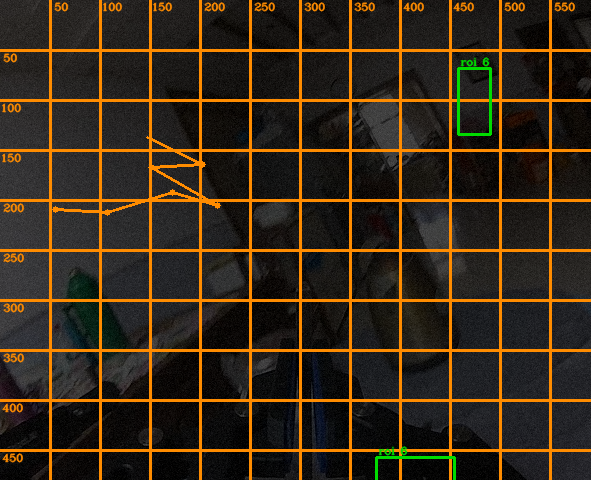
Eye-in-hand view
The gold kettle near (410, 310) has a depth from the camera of 0.49 meters.
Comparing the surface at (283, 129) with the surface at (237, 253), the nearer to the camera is the surface at (237, 253).
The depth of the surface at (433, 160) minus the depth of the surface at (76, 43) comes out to 2.95 meters.
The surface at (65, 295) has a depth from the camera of 1.26 meters.
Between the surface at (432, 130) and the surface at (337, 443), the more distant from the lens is the surface at (432, 130).
